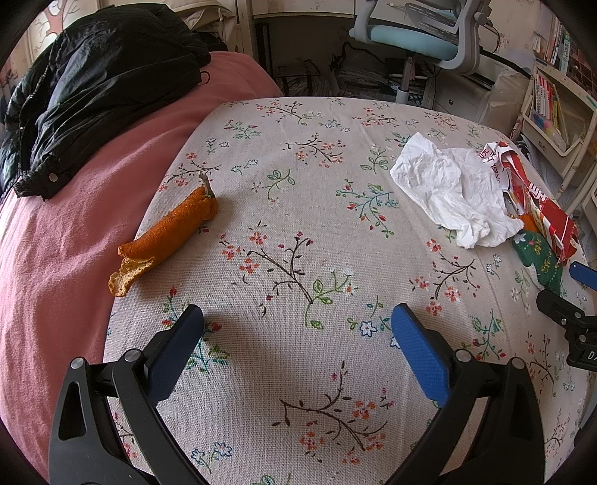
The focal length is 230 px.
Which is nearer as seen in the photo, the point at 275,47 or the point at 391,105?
the point at 391,105

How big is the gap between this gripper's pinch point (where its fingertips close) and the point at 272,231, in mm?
46

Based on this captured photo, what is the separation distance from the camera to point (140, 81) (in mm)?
177

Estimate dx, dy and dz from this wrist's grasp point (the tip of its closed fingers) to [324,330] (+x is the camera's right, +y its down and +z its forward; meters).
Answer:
(0.014, 0.008, -0.023)

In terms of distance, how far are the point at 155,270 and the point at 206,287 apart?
0.04 metres

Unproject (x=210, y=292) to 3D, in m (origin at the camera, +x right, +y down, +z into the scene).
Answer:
(-0.048, 0.027, 0.119)

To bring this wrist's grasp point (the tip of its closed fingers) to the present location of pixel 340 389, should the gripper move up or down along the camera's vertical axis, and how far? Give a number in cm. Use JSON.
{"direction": "down", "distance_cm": 3.3}

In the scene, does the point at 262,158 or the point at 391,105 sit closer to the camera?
the point at 262,158

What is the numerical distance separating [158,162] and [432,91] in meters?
1.25

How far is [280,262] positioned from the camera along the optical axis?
13.0 cm

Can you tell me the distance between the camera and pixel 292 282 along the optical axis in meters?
0.12

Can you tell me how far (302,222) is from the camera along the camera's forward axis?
0.15m

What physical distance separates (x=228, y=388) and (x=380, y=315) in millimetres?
85

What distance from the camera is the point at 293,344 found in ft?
0.34

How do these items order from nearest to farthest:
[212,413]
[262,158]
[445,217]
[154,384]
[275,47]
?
[154,384], [212,413], [445,217], [262,158], [275,47]

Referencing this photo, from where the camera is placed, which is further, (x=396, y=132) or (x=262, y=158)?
(x=396, y=132)

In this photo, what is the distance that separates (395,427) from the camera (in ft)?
0.25

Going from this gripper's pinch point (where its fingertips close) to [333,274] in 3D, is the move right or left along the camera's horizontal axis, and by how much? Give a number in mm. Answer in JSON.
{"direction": "right", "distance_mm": 21}

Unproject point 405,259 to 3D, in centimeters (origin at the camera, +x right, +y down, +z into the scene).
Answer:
(6.6, 1.0, 12.9)

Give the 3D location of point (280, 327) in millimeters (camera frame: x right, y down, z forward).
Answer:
(-8, 42, 109)

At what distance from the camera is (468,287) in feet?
0.38

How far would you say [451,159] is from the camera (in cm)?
15.0

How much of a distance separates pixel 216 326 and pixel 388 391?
93mm

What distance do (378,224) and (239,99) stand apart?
33.0 centimetres

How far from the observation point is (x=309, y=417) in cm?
8.3

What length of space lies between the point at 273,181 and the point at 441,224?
0.420ft

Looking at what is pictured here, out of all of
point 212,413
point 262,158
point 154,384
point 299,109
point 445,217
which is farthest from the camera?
point 299,109
